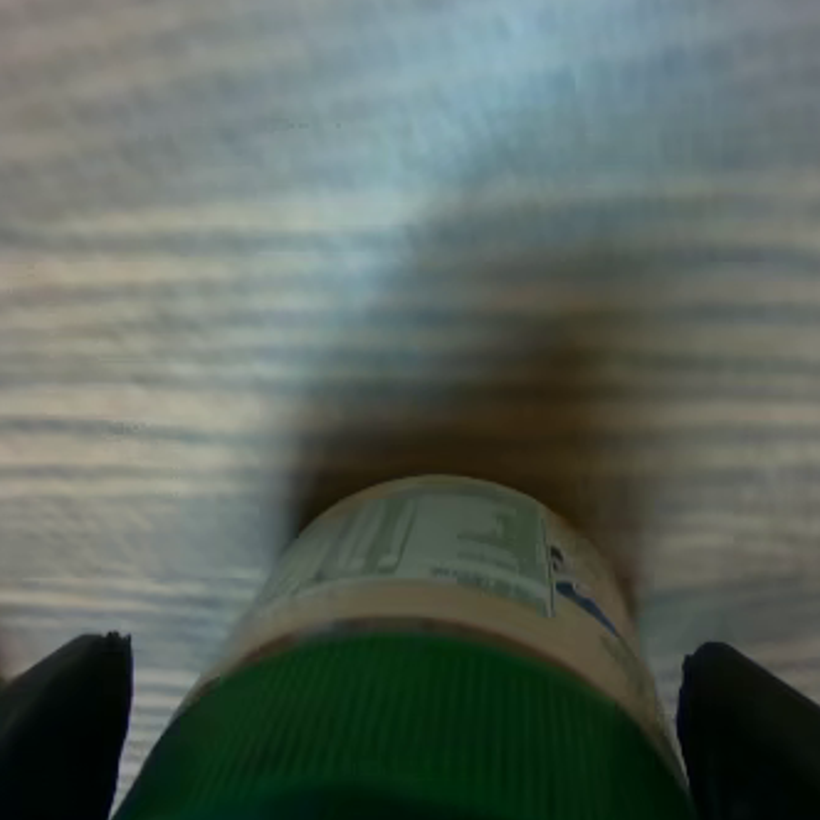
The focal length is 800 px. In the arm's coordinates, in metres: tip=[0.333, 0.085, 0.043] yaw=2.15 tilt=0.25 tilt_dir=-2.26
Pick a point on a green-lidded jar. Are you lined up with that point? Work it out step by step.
Green-lidded jar: pixel (426, 700)
Where the gripper would land: (432, 526)
Error right in the image ≈ 0.004 m
Error up in the image ≈ 0.009 m (measured in the arm's xy plane; from this camera angle, the point appears below the landing spot)
Image right, in the arm's axes = (cos(yaw), sin(yaw)) = (cos(2.15), sin(2.15)) = (-0.547, 0.837)
Image up, in the arm's axes = (-sin(yaw), cos(yaw)) = (-0.837, -0.547)
Move = error right × image right + error up × image up = 0.004 × (-0.547, 0.837) + 0.009 × (-0.837, -0.547) = (-0.010, -0.002) m
Goal = tip + move = (0.333, 0.085) + (-0.010, -0.002) = (0.323, 0.083) m
Length of the move = √((-0.010)² + (-0.002)²) = 0.010 m
Lined up (within 0.02 m)? 0.010 < 0.02, so yes
